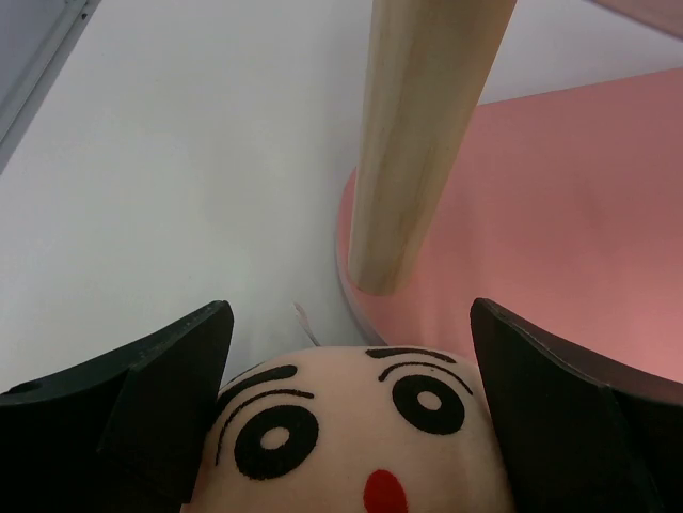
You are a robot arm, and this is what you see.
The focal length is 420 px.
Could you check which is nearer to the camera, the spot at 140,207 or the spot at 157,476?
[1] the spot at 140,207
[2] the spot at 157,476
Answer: 2
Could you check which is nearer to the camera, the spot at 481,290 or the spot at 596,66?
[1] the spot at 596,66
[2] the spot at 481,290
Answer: 2
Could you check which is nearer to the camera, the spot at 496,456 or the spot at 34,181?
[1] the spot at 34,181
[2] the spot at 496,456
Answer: 2
